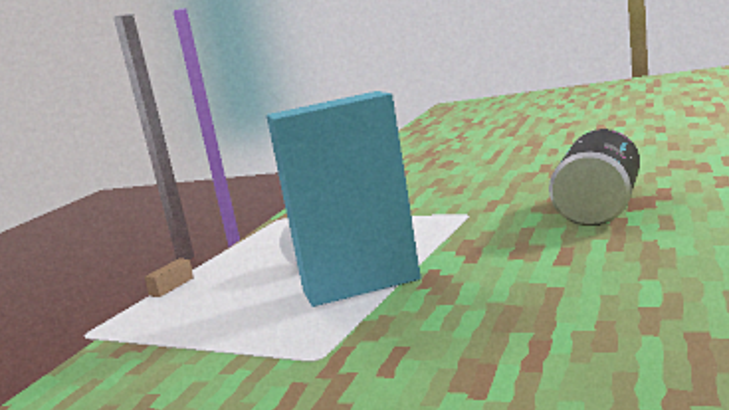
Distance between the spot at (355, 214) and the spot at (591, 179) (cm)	24
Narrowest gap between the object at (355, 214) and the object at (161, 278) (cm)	16
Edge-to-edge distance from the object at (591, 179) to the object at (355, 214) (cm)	16
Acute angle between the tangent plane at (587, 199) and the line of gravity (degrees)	0
